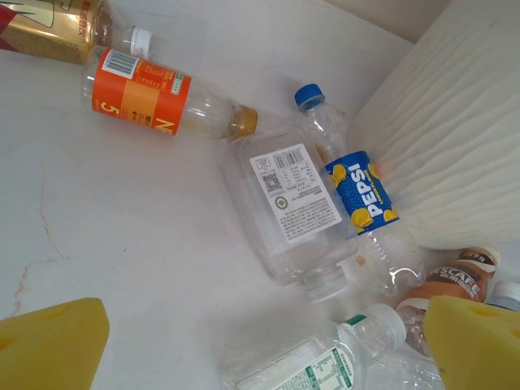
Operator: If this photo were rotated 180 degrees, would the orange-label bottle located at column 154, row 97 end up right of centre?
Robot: Yes.
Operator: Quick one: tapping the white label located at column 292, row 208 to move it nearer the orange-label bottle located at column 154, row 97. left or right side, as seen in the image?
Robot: Right.
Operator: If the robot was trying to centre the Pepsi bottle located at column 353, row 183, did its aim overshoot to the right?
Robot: No.
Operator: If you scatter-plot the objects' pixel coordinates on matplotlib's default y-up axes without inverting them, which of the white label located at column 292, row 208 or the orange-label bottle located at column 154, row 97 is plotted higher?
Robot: The white label.
